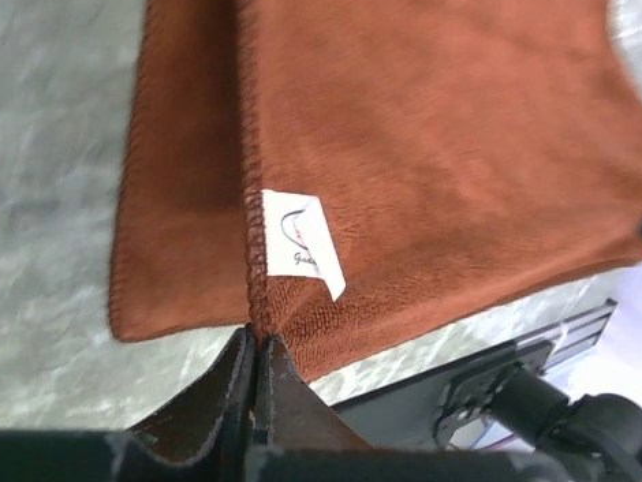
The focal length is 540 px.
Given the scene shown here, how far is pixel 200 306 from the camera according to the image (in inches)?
9.67

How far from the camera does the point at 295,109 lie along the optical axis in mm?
207

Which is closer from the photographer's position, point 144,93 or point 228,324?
point 144,93

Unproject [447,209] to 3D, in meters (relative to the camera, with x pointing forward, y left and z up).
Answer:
(0.246, -0.056, 0.014)

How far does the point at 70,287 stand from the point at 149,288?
0.033 metres

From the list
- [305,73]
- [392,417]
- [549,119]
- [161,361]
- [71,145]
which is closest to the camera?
[71,145]

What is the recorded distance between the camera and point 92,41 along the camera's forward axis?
0.171 m

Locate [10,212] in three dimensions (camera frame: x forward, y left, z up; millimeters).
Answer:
(174, 105, 10)

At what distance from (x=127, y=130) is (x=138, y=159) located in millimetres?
11

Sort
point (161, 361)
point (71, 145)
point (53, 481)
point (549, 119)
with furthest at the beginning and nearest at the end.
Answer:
point (549, 119) > point (161, 361) > point (71, 145) > point (53, 481)

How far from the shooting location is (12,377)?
0.199 m

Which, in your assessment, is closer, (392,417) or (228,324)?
(228,324)

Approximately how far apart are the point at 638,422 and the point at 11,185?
51.7cm

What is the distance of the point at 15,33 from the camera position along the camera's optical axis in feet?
0.510

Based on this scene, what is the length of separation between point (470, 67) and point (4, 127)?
0.216 m

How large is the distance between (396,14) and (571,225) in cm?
14.2

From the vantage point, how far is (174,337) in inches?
9.71

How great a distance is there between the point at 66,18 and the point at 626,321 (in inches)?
31.00

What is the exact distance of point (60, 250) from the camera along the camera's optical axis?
192 millimetres

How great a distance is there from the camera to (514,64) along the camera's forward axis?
0.304 meters

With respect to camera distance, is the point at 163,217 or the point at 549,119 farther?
the point at 549,119

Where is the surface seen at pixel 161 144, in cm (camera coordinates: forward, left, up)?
(20.0, 6.0, 3.6)

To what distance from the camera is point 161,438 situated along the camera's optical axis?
0.235 feet
